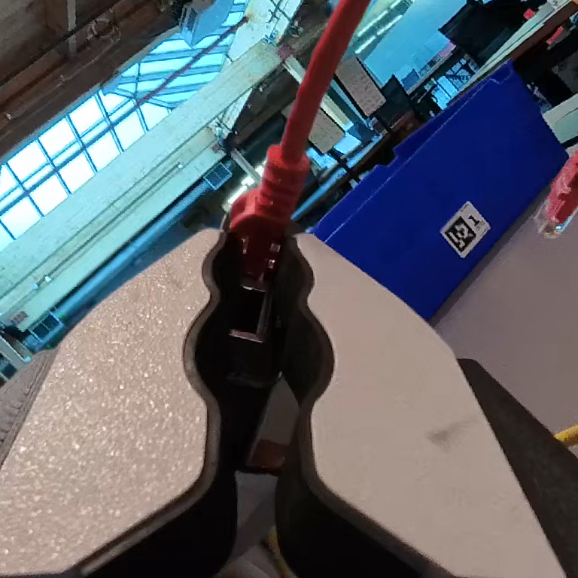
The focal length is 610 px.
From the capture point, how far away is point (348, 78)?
3331 mm

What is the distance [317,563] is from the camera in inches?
2.90

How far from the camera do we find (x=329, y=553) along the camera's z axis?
72 mm

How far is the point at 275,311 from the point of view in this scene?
133 mm

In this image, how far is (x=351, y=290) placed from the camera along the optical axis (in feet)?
0.36

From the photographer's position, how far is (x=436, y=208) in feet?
1.61

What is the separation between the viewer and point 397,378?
91mm

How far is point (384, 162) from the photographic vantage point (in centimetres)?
380.6
